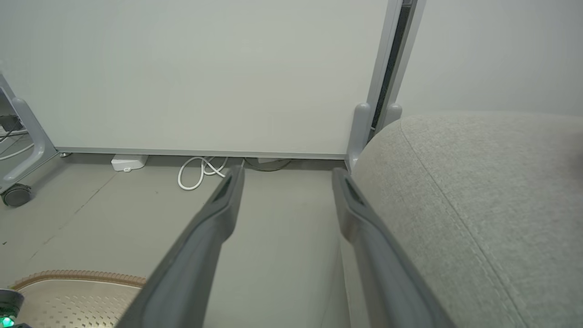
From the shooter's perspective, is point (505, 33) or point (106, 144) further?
point (106, 144)

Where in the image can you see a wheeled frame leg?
(18, 193)

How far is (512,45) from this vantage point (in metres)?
0.468

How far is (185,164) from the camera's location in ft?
2.412

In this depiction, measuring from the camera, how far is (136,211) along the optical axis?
22.95 inches

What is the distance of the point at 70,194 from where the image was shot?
623 millimetres

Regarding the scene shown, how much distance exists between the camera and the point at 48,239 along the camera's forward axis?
50.5cm

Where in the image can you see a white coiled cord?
(197,170)

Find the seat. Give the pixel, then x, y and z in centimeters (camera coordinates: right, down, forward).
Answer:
(478, 191), at (14.4, 2.2, 16.5)

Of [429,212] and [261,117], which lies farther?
[261,117]

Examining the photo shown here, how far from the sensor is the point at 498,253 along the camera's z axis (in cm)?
12.9

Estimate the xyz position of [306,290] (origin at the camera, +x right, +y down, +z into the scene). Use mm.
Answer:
(34, 250, 435)

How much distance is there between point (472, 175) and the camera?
179 mm

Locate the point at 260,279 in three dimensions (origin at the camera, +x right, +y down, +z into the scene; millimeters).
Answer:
(-58, 237, 453)

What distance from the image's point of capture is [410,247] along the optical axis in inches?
6.97

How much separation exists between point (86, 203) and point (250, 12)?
658mm

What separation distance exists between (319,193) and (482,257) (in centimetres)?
51.9

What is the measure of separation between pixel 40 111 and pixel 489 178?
991 millimetres

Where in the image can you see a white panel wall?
(204, 77)

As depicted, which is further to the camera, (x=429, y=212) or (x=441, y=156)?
(x=441, y=156)

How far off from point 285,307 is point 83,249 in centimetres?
47.7
